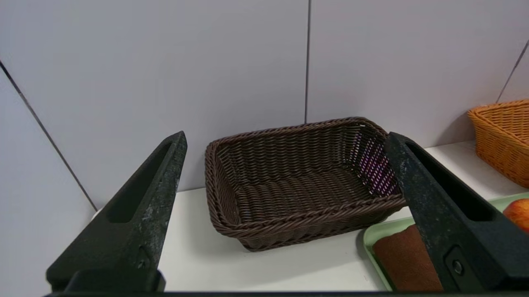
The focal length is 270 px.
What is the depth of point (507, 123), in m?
0.552
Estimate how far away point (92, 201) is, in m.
0.495
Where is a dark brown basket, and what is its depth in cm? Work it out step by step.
Location: (302, 188)
Edges: (291, 127), (313, 239)
Apparent span = √((313 - 291)² + (239 - 127)²) = 114 px
Actual span ≈ 18.8 cm
Distance = focal length · actual span / apparent span = 270 · 18.8 / 114 = 44.5 cm
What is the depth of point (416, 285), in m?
0.300
